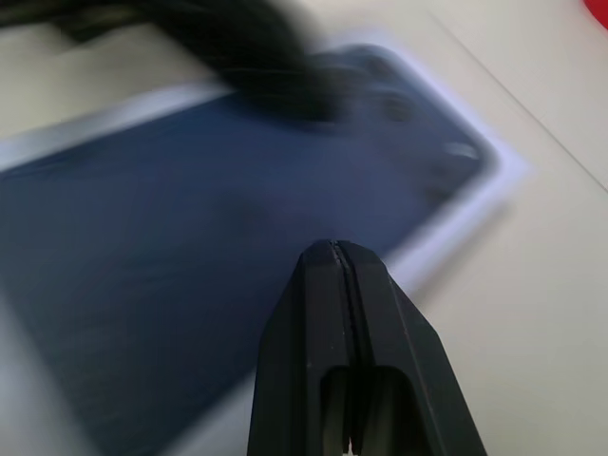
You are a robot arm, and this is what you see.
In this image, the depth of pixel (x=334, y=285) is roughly 7.0 cm.
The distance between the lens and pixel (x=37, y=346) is 7.9 cm.
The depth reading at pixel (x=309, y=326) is 6.2 cm.
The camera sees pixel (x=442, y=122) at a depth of 14.6 cm.
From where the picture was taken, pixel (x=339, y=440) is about 6.0 cm away.
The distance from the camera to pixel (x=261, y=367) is 6.2 cm.
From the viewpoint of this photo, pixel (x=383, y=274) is 7.4 cm away.
